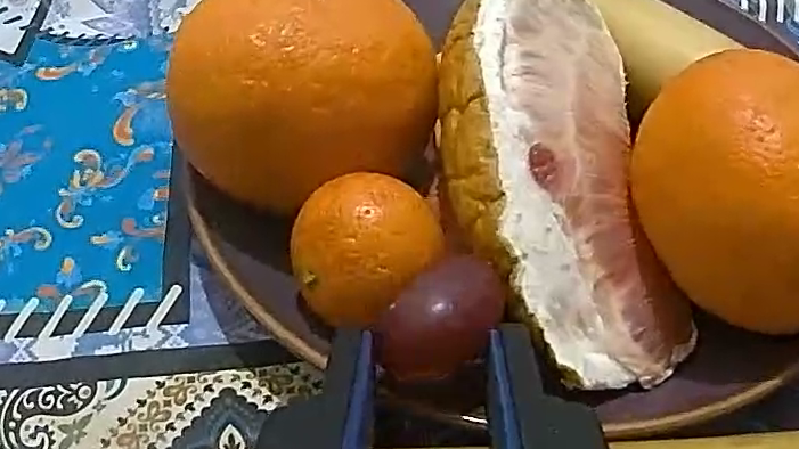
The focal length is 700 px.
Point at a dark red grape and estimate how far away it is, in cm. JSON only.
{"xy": [438, 319], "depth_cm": 12.0}
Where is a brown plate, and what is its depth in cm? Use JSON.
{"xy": [249, 262], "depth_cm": 15.5}
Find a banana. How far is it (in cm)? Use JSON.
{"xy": [659, 27], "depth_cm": 19.2}
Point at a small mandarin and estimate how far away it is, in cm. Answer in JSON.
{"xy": [367, 244], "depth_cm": 13.2}
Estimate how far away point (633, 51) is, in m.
0.192
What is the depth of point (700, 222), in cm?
12.6
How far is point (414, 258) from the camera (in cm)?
13.3
